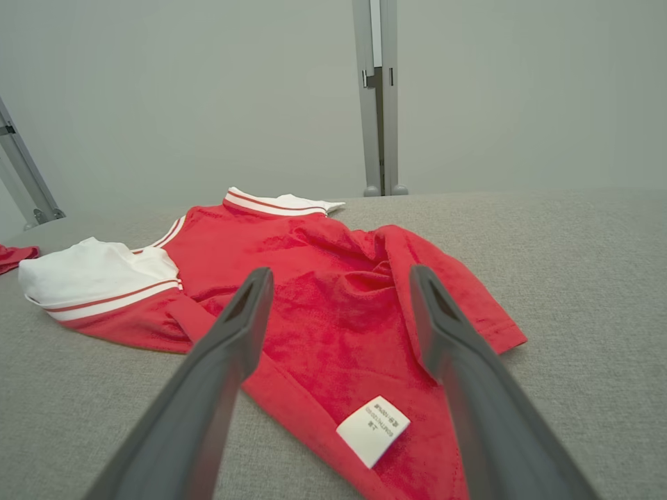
Q1. Is the measured width of the small white tag above 0.019 m? (yes/no)
A1. yes

Q2. So if the small white tag at 373,426 were to go to where the garment at 342,351 is, what's that move in the camera's left/right, up/down and forward/back? No need to be exact.
A2. left 0.01 m, up 0.02 m, forward 0.06 m

